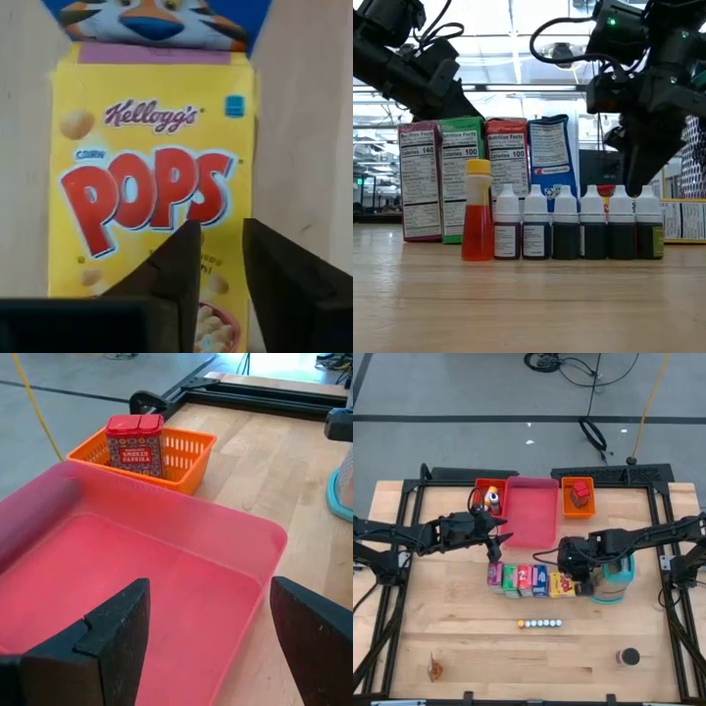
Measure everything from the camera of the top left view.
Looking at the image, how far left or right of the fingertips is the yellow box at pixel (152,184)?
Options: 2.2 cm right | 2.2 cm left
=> 2.2 cm left
